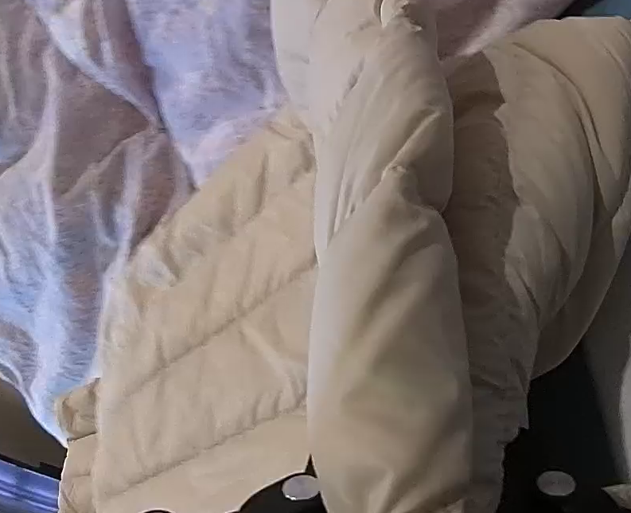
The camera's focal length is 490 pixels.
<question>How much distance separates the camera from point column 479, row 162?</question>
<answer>0.102 meters.</answer>
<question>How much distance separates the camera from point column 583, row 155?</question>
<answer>0.099 meters.</answer>
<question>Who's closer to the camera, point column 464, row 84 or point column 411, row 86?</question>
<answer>Point column 411, row 86.</answer>
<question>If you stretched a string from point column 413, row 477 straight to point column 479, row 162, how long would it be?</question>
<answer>0.068 meters.</answer>
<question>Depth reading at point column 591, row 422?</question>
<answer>0.113 meters.</answer>
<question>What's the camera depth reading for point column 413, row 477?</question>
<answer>0.064 meters.</answer>
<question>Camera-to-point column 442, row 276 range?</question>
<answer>0.079 meters.</answer>
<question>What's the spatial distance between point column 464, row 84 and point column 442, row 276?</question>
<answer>0.062 meters.</answer>
